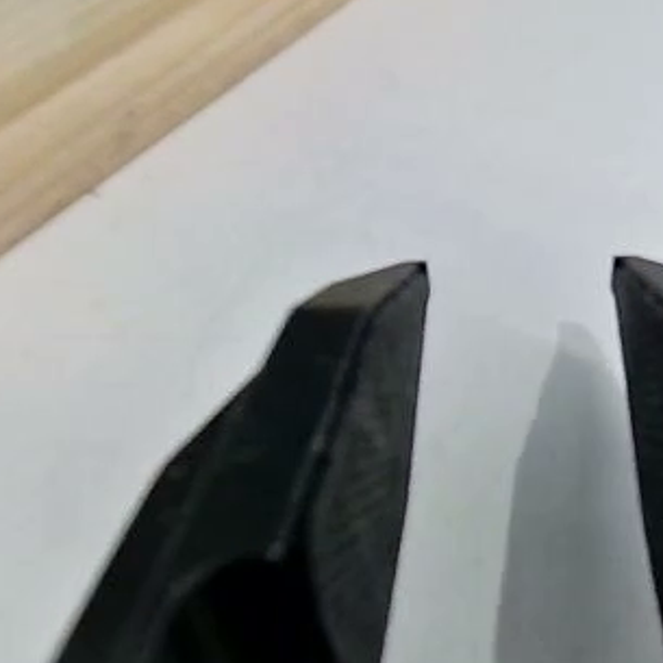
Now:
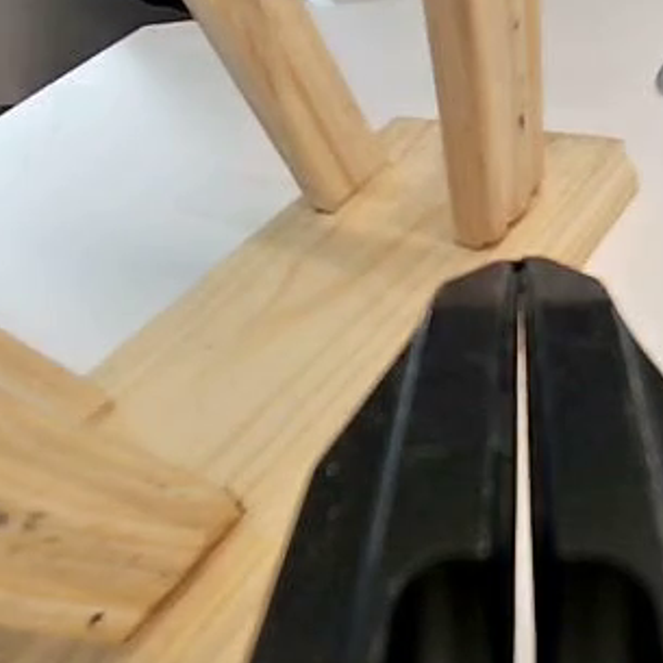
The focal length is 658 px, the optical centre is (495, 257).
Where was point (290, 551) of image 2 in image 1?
on the gripper
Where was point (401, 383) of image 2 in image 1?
on the gripper
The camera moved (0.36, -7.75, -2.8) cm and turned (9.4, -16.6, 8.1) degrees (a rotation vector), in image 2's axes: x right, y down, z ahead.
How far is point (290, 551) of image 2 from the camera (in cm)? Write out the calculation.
In image 1: it moves with the camera, so can't triangulate
Estimated depth ≈ 5.9 cm
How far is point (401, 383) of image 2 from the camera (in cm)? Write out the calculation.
In image 1: it moves with the camera, so can't triangulate
Estimated depth ≈ 7.1 cm
